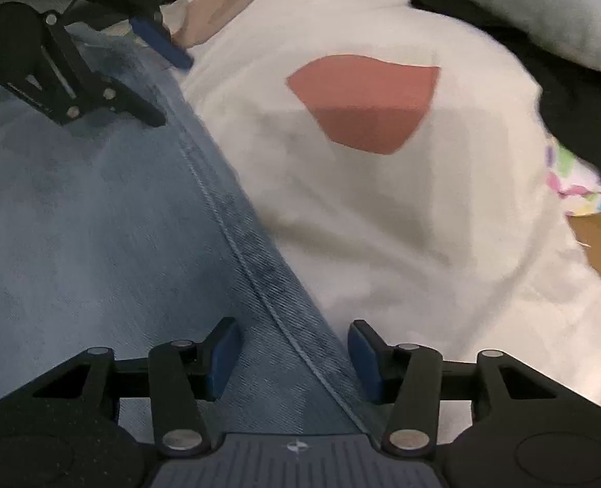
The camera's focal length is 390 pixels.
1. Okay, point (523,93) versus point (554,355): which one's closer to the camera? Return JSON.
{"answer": "point (554,355)"}
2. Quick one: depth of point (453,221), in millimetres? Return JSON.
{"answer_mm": 158}
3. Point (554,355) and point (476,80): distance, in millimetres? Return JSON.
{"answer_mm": 135}
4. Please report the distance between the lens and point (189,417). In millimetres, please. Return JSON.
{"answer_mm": 63}
